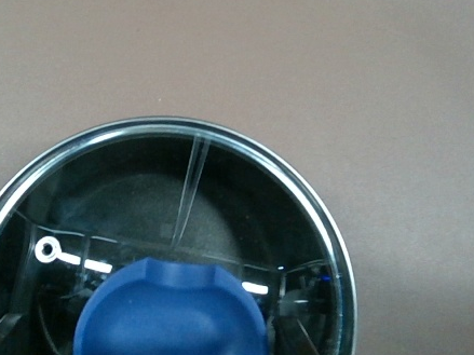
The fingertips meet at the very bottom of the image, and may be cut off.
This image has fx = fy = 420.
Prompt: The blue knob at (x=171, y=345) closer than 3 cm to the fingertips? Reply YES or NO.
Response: NO

